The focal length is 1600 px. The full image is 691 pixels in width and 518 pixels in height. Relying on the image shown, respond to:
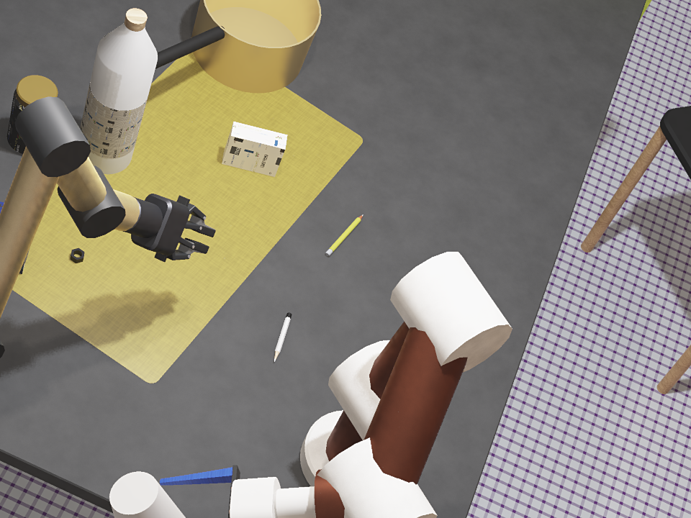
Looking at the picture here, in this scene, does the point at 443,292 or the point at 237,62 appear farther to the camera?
the point at 237,62

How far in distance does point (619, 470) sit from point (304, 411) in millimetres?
1176

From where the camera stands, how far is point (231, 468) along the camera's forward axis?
206.1cm

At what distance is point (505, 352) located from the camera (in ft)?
8.190

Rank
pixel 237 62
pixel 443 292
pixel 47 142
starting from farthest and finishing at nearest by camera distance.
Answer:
1. pixel 237 62
2. pixel 443 292
3. pixel 47 142

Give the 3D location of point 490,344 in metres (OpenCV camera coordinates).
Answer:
(0.183, 0.107, 2.013)

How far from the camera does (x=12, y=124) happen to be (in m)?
2.425

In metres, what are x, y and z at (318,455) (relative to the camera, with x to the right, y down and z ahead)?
(-0.038, 0.278, 2.257)

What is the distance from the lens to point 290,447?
2293 mm

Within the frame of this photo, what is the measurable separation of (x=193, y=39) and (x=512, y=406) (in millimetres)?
1189

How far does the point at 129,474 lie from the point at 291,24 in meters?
1.012

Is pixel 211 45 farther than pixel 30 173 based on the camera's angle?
Yes

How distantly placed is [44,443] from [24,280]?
268 mm

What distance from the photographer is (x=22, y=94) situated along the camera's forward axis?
237.6 cm

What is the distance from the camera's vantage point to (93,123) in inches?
94.62

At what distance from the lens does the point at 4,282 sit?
2.023 m

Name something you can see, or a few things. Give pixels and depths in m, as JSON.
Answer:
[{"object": "box", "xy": [254, 149], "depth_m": 2.525}, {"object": "pencil", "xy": [282, 335], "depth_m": 2.393}]

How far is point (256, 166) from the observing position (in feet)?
8.390
